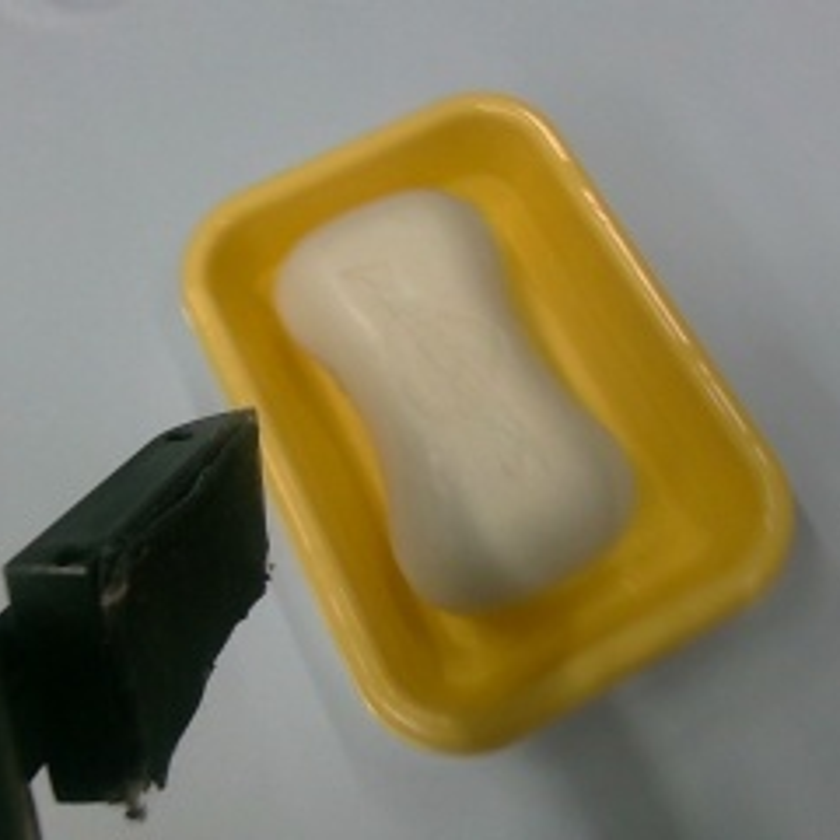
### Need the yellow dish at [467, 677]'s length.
Somewhere around 12.8 cm.

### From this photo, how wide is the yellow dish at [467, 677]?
That'd be about 9.0 cm.

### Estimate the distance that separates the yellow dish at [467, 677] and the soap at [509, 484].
~4.0 cm

